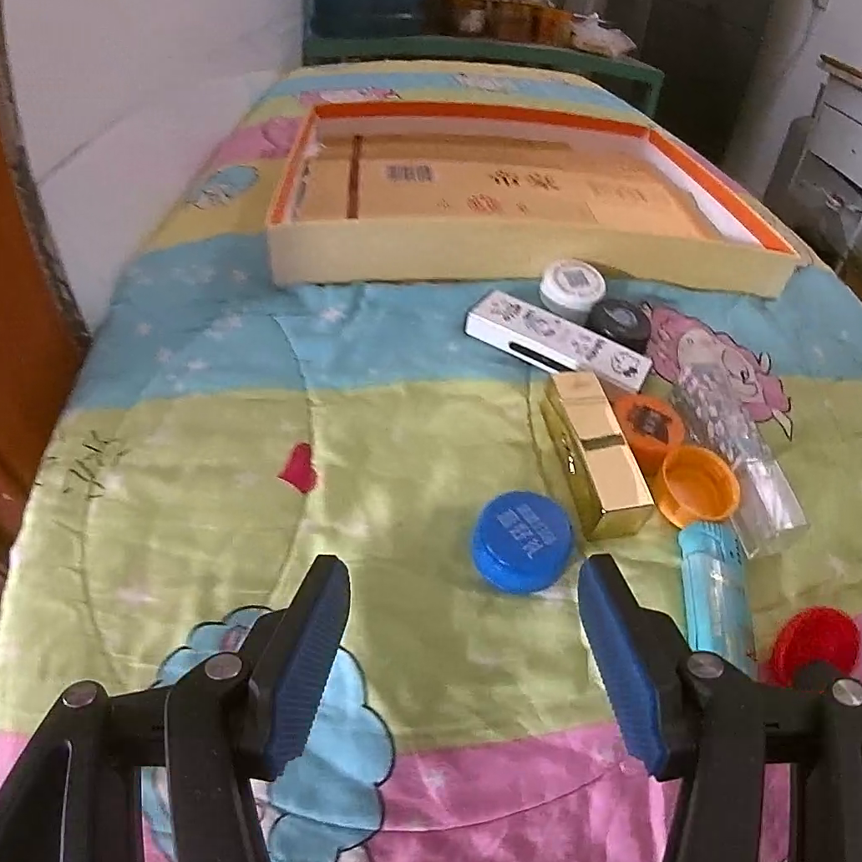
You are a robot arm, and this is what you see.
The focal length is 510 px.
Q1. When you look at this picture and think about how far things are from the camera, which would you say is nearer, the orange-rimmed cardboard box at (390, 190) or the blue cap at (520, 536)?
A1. blue cap

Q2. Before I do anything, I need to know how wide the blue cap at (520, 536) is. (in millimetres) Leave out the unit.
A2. 29

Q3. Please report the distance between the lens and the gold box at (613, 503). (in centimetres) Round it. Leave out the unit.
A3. 15

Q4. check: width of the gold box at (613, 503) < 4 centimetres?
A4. Yes

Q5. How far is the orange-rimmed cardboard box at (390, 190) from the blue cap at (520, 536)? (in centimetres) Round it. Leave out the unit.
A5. 24

